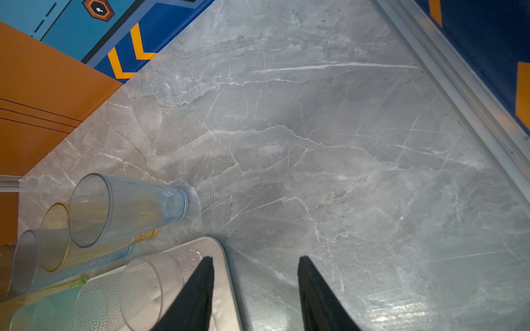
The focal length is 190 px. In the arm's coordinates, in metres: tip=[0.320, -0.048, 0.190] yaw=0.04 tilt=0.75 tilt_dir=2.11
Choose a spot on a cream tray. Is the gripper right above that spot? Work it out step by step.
Cream tray: pixel (220, 255)
Going straight down, the gripper lands at: (309, 221)
Gap right in the picture ≈ -0.141 m
Gap up in the picture ≈ -0.053 m
Picture right, in the arm's axes = (cos(yaw), sin(yaw)) = (cos(0.04), sin(0.04)) = (0.999, 0.040)
Picture up, in the arm's axes = (-sin(yaw), cos(yaw)) = (-0.040, 0.999)
Move = gap right × picture right + gap up × picture up = -0.141 × (0.999, 0.040) + (-0.053) × (-0.040, 0.999) = (-0.139, -0.059) m
New position = tip + move = (0.320, -0.048) + (-0.139, -0.059) = (0.181, -0.107) m
Length of the move = √((-0.139)² + (-0.059)²) = 0.151 m
Lined up (within 0.02 m)? 0.151 ≥ 0.02, so no
